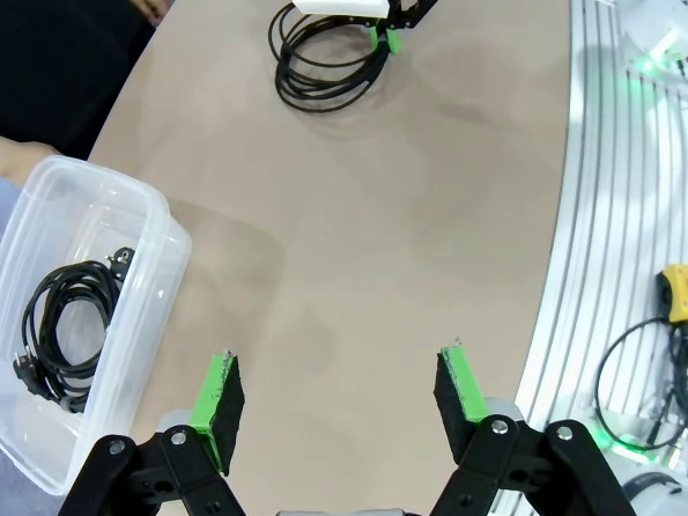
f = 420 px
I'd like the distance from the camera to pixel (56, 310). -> around 41.4 centimetres
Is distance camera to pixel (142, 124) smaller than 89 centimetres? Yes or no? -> yes
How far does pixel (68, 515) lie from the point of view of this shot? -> around 6.5 centimetres
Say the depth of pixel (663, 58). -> around 54.7 centimetres
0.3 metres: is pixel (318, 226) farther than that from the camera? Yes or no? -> yes
